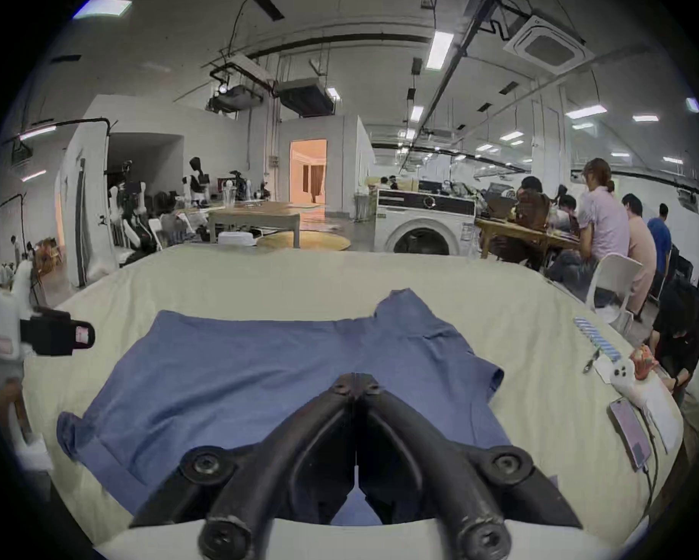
[INFO] additional distance the spot at (344, 175) beyond the spot at (518, 220) (cm): 442.1
[INFO] viewer distance to the spot at (298, 362) (cm): 30.7
[INFO] the spot at (427, 285)/the spot at (445, 192) farther from lens: spot at (445, 192)
[INFO] shallower of the spot at (368, 327) and the spot at (279, 119): spot at (368, 327)
[INFO] the spot at (427, 285) → the spot at (344, 175) length (cm): 573.6
